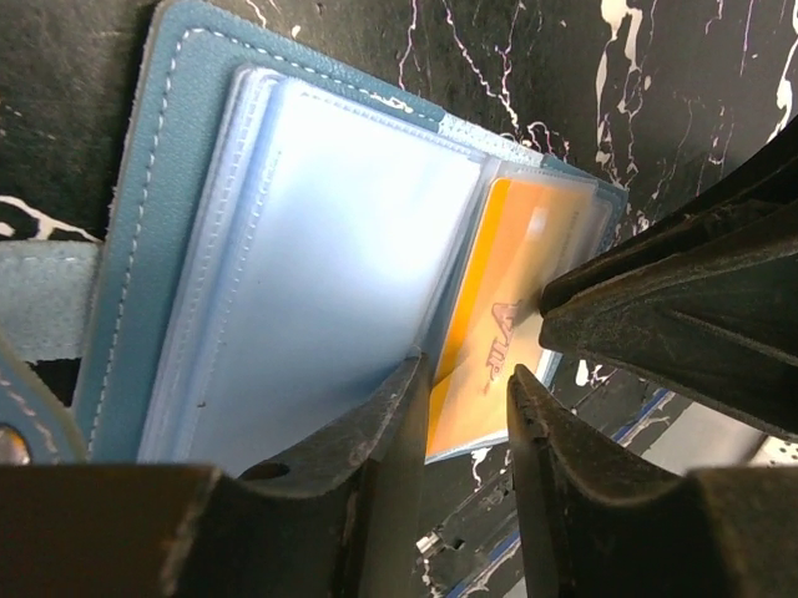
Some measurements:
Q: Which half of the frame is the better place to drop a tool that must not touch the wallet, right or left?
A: right
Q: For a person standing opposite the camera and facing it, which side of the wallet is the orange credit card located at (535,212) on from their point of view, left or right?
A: left
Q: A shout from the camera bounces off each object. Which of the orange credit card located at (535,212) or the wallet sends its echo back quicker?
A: the wallet
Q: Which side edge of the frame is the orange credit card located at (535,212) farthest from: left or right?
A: left
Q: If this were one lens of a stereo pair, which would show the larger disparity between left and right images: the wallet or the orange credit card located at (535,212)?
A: the wallet
